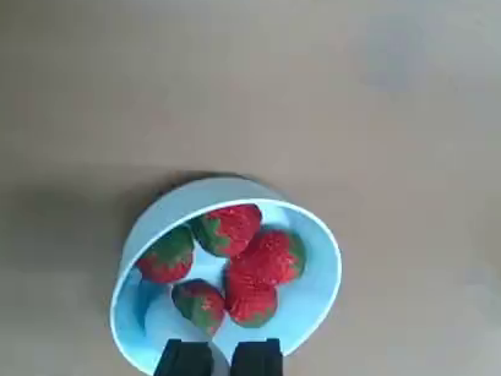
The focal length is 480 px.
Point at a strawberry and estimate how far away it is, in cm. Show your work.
Pixel: (223, 230)
Opposite edges: (199, 241), (259, 221)
Size in the image = √((259 - 199)² + (241 - 221)²) = 63 px
Actual size ≈ 3.2 cm
Depth = focal length · actual size / size in the image = 480 · 3.2 / 63 = 24.4 cm
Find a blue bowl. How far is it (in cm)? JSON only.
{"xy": [145, 316], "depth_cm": 24.2}
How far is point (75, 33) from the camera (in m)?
0.195
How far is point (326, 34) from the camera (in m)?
0.237
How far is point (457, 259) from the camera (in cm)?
37.0
